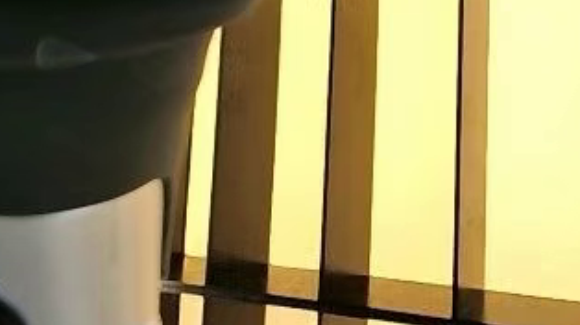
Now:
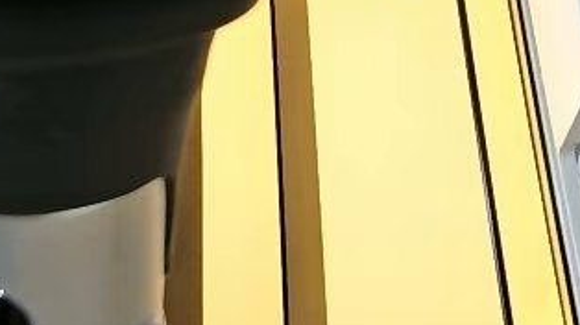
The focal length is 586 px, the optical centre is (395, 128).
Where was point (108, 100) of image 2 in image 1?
on the gripper
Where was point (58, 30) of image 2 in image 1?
on the gripper
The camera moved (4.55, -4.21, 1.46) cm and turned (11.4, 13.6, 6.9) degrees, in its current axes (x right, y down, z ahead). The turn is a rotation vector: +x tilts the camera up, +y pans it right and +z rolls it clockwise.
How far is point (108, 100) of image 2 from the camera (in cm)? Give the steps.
In image 1: it moves with the camera, so can't triangulate
Depth ~ 5.7 cm
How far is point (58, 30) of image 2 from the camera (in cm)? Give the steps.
In image 1: it moves with the camera, so can't triangulate
Depth ~ 5.0 cm
